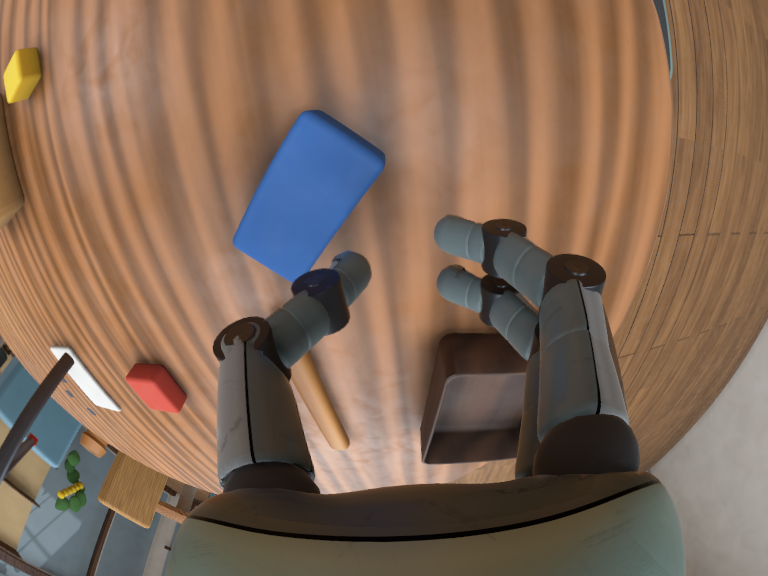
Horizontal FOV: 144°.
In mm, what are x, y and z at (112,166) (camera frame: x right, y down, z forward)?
(-209, -94, 155)

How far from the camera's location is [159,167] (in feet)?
0.525

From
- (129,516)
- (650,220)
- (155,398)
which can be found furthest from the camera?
(129,516)

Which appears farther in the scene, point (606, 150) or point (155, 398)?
point (155, 398)

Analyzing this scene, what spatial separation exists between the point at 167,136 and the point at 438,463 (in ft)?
1.201

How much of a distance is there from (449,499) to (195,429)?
0.474 m

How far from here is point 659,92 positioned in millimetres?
115

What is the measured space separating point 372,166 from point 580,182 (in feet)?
0.443

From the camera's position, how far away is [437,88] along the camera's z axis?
0.138m

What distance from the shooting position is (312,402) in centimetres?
26.0

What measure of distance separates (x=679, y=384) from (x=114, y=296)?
10.248ft

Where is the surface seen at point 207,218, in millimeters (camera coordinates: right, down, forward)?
(-122, -48, 183)

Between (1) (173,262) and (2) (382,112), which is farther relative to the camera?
(1) (173,262)

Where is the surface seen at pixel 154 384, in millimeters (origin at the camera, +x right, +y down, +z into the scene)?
(-249, 105, 254)

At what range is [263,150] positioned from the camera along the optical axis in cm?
15.9

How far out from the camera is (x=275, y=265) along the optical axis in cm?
16.8

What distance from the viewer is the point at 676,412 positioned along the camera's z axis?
6.086 feet

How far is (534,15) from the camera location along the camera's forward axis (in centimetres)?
10.6

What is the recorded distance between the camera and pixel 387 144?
0.157 metres

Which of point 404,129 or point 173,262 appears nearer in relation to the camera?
point 404,129

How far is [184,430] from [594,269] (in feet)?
1.723

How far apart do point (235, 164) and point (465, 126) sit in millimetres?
138

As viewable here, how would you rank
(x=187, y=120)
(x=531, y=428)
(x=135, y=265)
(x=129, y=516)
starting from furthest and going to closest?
1. (x=129, y=516)
2. (x=135, y=265)
3. (x=187, y=120)
4. (x=531, y=428)
